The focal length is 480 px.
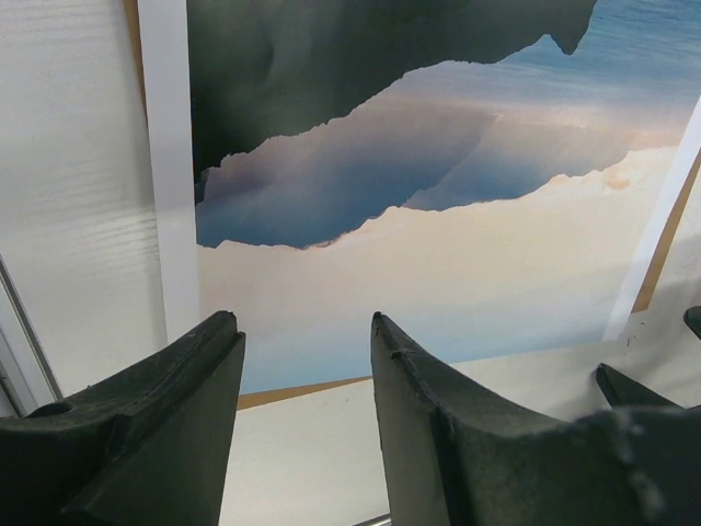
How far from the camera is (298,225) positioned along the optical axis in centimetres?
21.8

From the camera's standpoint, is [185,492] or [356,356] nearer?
[185,492]

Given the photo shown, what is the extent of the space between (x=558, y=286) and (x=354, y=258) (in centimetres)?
14.2

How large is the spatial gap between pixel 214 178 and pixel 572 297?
236 millimetres

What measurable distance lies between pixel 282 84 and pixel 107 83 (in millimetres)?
64

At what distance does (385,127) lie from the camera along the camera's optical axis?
210mm

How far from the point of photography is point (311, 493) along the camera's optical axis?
316 millimetres

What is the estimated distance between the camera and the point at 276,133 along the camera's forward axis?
194mm

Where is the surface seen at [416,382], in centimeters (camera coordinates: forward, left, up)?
(8.9, -1.2, -2.2)

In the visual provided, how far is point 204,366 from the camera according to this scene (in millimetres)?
101

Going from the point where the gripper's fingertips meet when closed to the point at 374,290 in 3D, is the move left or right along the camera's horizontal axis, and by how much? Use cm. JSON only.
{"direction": "right", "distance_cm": 2.7}

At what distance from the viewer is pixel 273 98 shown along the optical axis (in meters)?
0.187

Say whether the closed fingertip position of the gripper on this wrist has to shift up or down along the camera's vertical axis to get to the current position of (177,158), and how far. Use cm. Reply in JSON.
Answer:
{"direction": "up", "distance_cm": 6.0}

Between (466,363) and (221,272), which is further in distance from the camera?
(466,363)

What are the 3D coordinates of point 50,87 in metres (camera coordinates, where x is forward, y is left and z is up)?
(0.161, 0.106, 0.063)

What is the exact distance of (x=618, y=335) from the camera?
34.9 centimetres

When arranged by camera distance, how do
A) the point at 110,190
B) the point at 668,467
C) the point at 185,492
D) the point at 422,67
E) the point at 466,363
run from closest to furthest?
the point at 668,467
the point at 185,492
the point at 110,190
the point at 422,67
the point at 466,363

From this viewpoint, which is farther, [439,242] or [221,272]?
[439,242]

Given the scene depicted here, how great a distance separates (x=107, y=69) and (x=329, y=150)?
9.0 cm

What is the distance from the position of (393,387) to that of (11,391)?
20.7 cm

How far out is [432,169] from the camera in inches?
8.99

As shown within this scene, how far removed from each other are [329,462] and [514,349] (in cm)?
14.2

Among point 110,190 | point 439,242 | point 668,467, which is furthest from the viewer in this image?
point 439,242

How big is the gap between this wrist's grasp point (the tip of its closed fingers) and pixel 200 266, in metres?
0.083

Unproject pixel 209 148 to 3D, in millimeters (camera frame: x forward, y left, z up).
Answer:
(187, 57, 46)

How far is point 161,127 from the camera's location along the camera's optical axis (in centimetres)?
17.7

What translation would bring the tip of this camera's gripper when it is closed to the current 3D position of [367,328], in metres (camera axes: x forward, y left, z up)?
(0.114, -0.024, -0.017)
